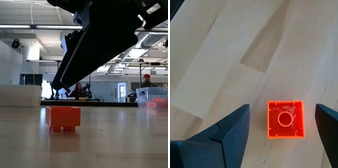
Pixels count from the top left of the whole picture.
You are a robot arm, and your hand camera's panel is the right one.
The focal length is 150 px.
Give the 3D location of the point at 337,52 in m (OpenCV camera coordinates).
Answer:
(0.093, -0.035, 0.158)

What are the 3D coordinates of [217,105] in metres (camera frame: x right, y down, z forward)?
(-0.037, 0.022, 0.160)

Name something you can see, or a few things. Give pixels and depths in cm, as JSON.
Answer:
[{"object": "orange brick", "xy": [286, 118], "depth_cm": 12.9}]

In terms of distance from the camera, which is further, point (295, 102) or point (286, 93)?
point (286, 93)

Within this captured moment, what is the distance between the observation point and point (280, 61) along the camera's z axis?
0.164 meters

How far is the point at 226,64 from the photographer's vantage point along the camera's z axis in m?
0.170

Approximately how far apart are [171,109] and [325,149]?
0.150 metres

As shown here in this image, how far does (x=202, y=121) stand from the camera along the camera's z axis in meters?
0.157

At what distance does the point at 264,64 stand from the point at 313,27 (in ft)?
0.238

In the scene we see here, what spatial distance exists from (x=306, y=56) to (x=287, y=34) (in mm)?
35

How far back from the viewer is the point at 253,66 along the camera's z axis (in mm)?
166

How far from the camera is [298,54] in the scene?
6.43 inches

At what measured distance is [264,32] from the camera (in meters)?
0.175

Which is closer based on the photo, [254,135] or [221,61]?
[254,135]

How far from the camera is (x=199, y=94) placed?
0.165 m

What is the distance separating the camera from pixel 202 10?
7.54 inches

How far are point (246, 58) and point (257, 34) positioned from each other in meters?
0.032

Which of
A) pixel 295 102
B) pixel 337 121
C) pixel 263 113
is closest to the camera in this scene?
pixel 337 121
